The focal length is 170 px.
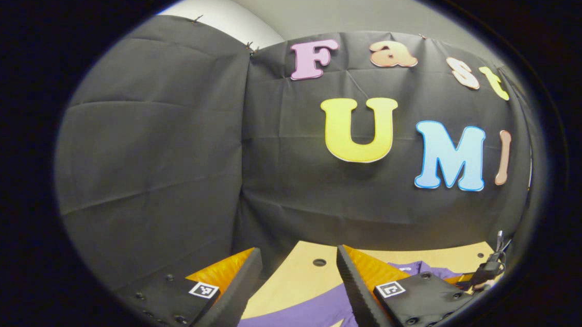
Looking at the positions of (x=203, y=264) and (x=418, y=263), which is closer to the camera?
(x=418, y=263)

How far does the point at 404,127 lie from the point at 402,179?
0.259 metres

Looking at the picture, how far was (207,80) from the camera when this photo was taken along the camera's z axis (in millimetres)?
748

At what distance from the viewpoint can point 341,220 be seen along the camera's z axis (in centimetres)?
71.0

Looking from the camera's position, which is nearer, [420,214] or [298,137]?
[420,214]

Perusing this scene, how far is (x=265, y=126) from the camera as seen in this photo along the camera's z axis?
3.039 ft

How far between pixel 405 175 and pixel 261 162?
750 mm

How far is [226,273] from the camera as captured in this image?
8.7 centimetres

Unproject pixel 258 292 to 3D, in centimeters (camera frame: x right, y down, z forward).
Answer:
(-12.7, 50.9, 40.0)

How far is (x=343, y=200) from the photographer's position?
27.71 inches

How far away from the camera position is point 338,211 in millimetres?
716

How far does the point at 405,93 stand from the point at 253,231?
1264 mm

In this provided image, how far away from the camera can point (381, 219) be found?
618 mm

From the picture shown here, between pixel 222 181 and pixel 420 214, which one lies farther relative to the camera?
pixel 222 181

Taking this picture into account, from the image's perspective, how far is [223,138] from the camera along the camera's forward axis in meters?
0.896

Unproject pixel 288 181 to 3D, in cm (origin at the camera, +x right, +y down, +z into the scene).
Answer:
(-1.1, 10.6, 84.8)

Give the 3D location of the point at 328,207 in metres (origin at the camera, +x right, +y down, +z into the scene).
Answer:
(0.176, 0.239, 0.742)

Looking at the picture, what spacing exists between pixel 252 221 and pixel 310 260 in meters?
0.509

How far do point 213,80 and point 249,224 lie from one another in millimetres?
1061

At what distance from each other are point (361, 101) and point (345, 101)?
0.265ft

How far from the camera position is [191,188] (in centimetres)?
71.0
